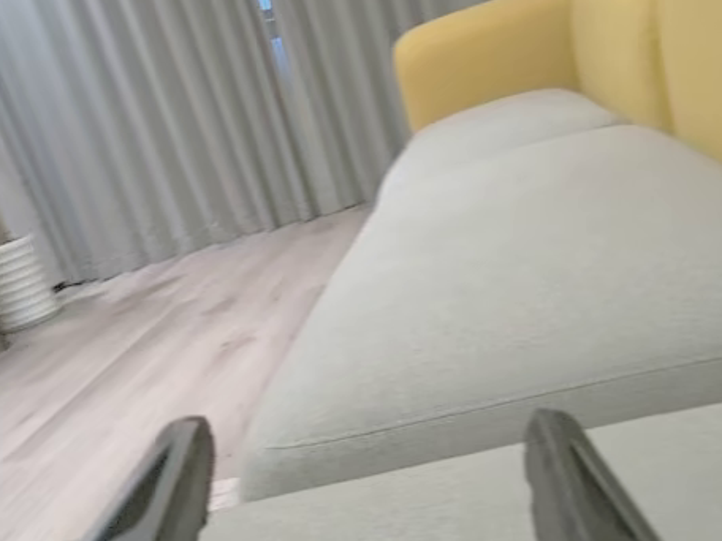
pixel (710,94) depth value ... 1185 mm
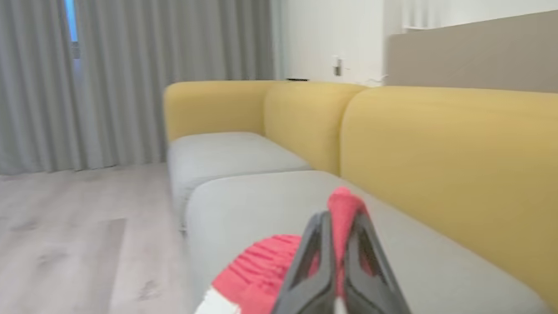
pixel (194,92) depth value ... 2690 mm
